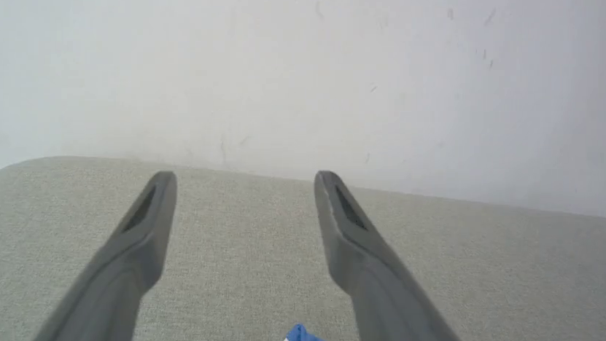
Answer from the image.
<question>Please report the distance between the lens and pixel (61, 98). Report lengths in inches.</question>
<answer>approx. 22.9 inches</answer>
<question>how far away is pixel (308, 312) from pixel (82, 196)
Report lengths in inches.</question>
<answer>approx. 11.6 inches</answer>
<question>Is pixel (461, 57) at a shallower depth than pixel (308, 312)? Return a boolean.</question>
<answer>false</answer>
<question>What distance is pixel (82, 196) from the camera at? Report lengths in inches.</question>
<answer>approx. 15.7 inches</answer>
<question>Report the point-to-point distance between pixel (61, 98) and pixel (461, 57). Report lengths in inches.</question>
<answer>approx. 27.5 inches</answer>
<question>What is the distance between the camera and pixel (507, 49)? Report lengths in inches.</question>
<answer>approx. 25.0 inches</answer>
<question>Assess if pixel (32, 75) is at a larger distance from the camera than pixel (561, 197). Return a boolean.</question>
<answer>false</answer>
